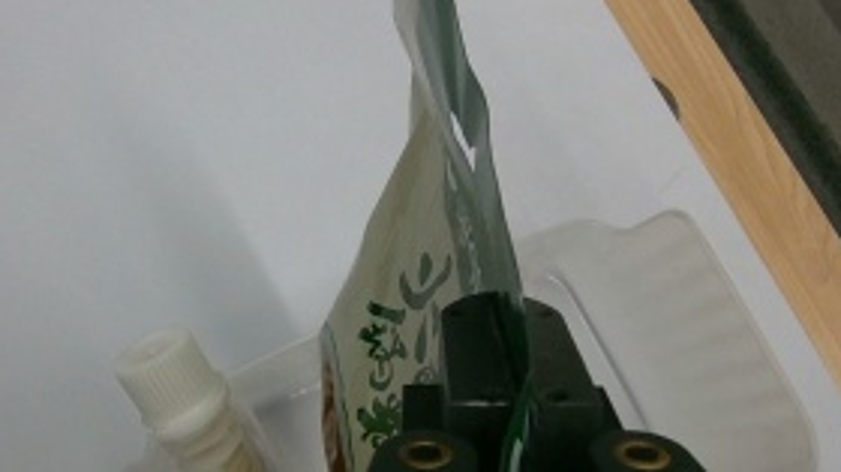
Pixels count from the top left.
Okay, and how long is the white cap? In inches, please.
Answer: Approximately 1.2 inches.
